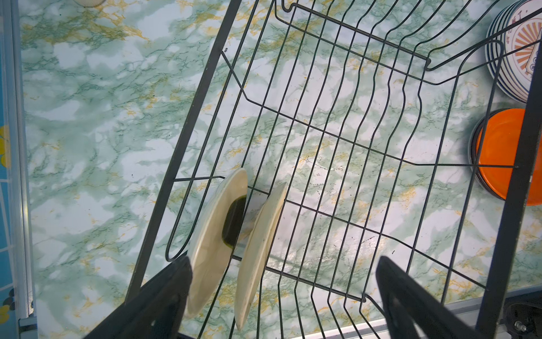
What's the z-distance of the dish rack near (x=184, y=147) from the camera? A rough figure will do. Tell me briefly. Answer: Its depth is about 7 in.
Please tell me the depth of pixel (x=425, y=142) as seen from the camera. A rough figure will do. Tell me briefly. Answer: Pixel (x=425, y=142) sits about 13 in away.
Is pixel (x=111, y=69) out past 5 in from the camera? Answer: yes
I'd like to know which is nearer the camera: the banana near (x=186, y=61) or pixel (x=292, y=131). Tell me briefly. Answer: I don't see a banana.
